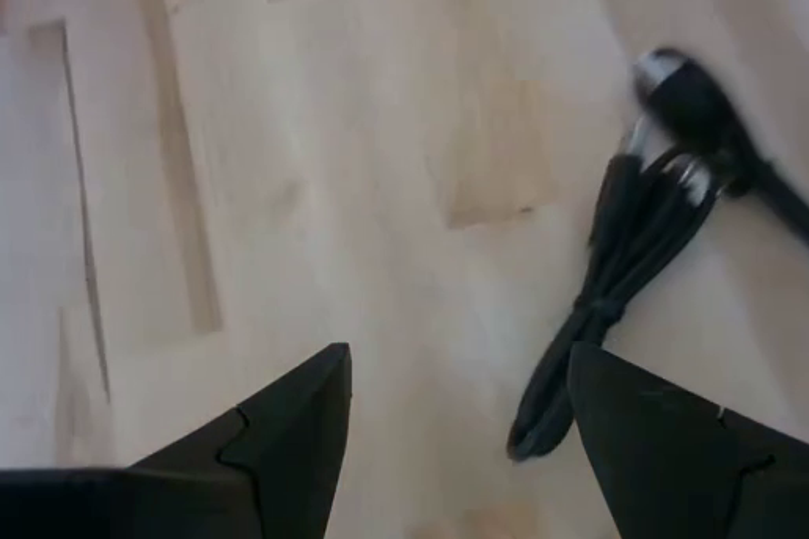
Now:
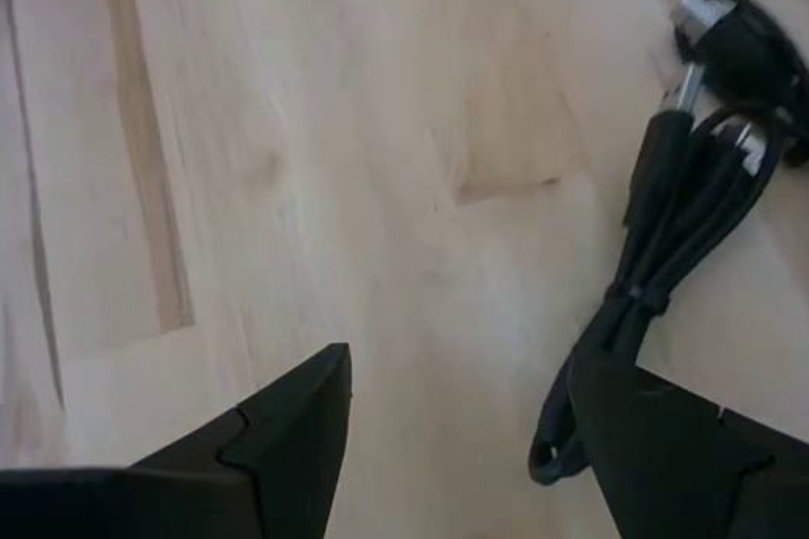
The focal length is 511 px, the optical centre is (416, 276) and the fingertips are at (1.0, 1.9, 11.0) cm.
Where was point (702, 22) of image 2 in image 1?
[654, 78]
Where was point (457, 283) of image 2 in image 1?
[447, 297]
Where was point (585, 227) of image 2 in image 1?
[554, 249]
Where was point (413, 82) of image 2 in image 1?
[411, 122]
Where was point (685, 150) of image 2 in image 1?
[638, 185]
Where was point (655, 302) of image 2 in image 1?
[614, 312]
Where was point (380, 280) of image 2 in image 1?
[382, 292]
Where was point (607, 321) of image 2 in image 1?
[574, 327]
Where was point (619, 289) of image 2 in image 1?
[585, 300]
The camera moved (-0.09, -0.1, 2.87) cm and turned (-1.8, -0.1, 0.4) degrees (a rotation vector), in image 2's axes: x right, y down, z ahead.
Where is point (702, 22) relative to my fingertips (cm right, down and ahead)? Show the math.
Same point in image 1: (654, 78)
Lens distortion: small
Corrected for the turn = (654, 78) rotated by (1.8, 0.1, -0.4) degrees = (657, 57)
Parallax in x = 657 - 702 = -45 px
Pixels from centre = 657 - 416 = 241 px
Depth = (focal length * move right - pixels from centre * move ahead) / parallax = (511 * (-0.09) - 241 * 2.87) / (-45) = (-45.99 - 691.67) / (-45) = -737.66 / (-45) = 16.4 cm
Right of the camera ≈ 9.3 cm
Down from the camera ≈ -8.3 cm
From the fingertips = (right, down, depth) - fingertips = (9.3, -8.3, 16.4) - (1.0, 1.9, 11.0) = (8.3, -10.2, 5.4) cm
Between the fingers? no
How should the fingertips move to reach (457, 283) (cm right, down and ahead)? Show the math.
Same point in image 1: (447, 297)
Lens distortion: small
Corrected for the turn = (447, 297) rotated by (1.8, 0.1, -0.4) degrees = (448, 281)
Parallax in x = 448 - 457 = -9 px, too small to triangulate
Depth by eye ≈ 16.0 cm
Right of the camera = (x - centre x) * depth / focal length = (457 - 416) * 16.0 / 511 = 1.3 cm
Down from the camera = (y - centre y) * depth / focal length = (283 - 276) * 16.0 / 511 = 0.2 cm
From the fingertips = (right, down, depth) - fingertips = (1.3, 0.2, 16.0) - (1.0, 1.9, 11.0) = (0.3, -1.7, 5.0) cm
Between the fingers? no
